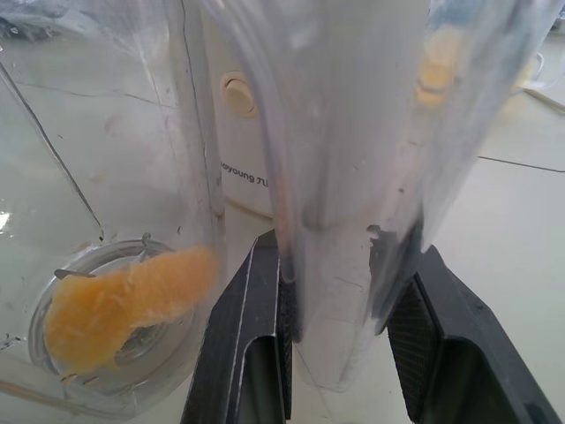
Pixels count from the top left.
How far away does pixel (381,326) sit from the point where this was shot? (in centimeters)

about 8.0 centimeters

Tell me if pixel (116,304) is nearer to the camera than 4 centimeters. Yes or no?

no

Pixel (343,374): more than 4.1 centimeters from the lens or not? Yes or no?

yes

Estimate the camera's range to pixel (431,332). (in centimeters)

about 6.1 centimeters

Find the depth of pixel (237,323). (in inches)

about 2.4 inches

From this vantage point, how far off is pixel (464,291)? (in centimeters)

about 6.7 centimeters

